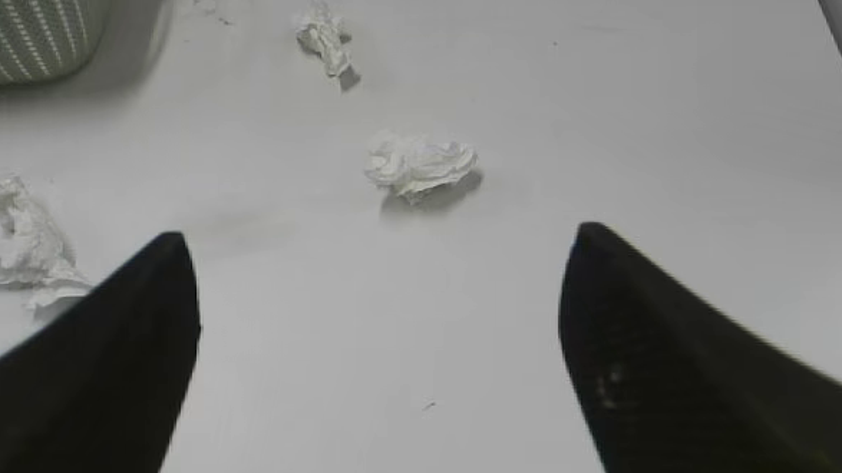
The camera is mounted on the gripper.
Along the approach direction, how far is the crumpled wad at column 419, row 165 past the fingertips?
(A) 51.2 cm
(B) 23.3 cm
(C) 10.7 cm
(B)
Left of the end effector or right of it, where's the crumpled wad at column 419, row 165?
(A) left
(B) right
(B)
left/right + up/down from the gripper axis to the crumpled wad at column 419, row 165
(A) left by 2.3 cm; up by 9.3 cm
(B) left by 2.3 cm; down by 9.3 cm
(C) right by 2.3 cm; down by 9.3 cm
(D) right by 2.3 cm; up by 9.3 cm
(C)
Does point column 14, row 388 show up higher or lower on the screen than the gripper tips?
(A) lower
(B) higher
(A)
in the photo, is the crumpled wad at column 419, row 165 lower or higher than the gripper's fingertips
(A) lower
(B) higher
(B)
